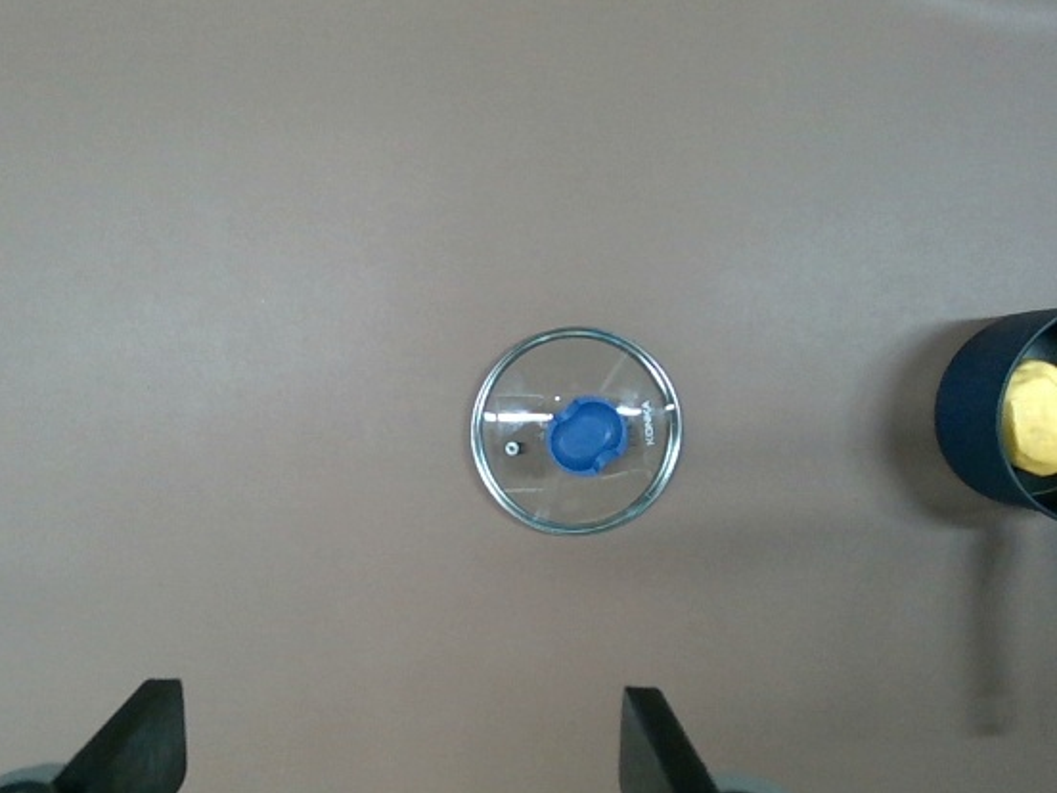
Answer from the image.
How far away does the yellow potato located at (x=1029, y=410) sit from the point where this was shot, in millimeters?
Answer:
555
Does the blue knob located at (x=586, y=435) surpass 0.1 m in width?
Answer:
No
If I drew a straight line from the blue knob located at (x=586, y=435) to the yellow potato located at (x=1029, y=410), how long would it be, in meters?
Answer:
0.335
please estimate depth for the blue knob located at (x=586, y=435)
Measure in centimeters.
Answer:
55.6
